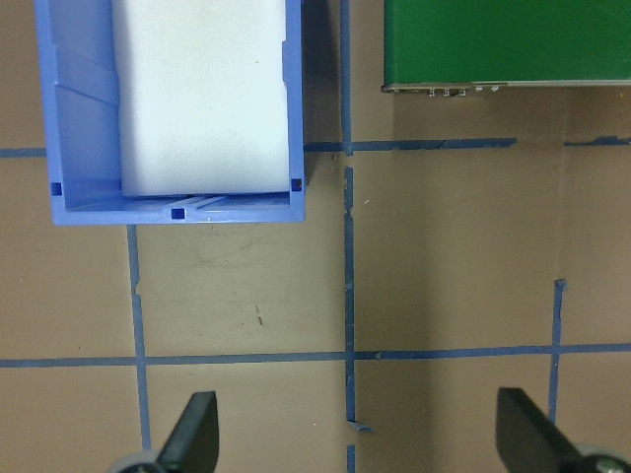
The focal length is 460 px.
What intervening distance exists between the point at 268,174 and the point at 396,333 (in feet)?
0.77

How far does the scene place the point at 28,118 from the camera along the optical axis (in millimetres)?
491

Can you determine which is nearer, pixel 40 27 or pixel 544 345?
pixel 40 27

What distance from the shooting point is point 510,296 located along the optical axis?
1.713 feet

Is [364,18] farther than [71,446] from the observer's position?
No

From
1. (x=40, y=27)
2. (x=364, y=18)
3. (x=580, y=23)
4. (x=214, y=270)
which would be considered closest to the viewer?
(x=40, y=27)

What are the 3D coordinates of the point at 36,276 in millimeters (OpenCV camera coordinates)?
(-320, 45, 516)

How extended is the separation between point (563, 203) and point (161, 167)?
436mm

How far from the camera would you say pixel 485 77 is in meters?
0.42

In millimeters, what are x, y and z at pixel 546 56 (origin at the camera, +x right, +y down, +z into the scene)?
(208, -165, 416)

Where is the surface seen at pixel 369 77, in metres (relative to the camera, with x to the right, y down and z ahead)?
(0.053, -0.170, 0.485)

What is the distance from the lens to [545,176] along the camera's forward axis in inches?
19.77

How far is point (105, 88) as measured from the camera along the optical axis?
43.1 centimetres

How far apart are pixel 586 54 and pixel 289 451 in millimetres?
527

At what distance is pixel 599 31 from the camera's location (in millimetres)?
413

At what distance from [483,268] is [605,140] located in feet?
0.63

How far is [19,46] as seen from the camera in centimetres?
48.0

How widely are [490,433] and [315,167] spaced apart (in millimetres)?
379

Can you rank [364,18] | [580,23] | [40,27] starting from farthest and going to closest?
[364,18], [580,23], [40,27]

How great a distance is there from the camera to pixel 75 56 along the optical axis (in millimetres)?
379

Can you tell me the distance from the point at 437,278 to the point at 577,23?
0.28 metres

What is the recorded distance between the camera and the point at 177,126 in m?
0.46

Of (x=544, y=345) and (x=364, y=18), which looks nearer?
(x=364, y=18)
